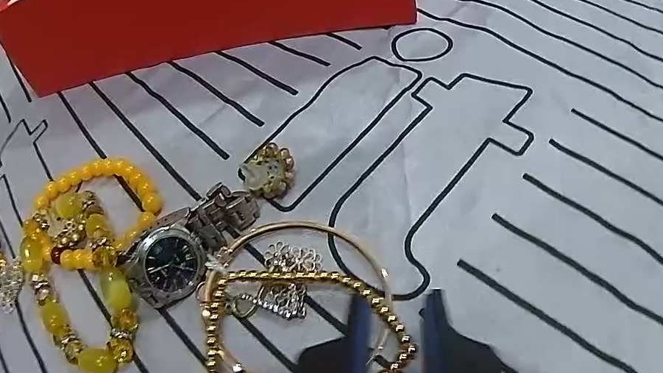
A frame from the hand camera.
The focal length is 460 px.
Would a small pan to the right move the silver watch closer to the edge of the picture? yes
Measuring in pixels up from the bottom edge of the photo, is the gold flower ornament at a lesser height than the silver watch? no
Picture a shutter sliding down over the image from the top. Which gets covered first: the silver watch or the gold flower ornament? the gold flower ornament
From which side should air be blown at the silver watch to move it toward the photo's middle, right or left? left
